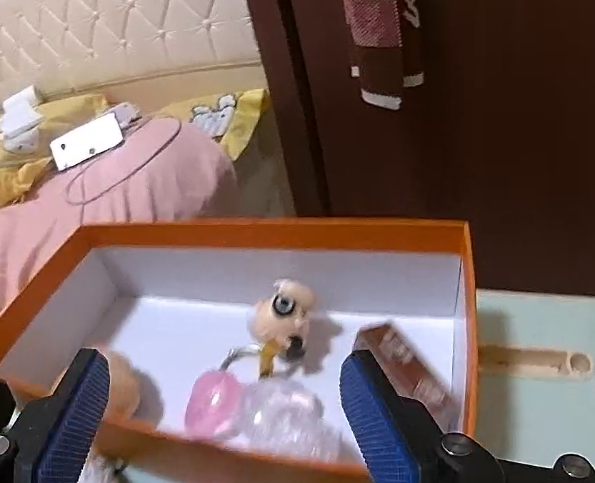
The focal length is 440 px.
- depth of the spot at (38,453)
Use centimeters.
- 6.3 centimeters
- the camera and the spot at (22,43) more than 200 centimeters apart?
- no
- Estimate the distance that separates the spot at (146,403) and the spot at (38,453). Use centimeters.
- 17.2 centimeters
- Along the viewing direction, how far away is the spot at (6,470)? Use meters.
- 0.058 meters
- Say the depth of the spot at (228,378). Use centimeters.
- 21.8 centimeters
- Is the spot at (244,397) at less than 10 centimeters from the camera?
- no
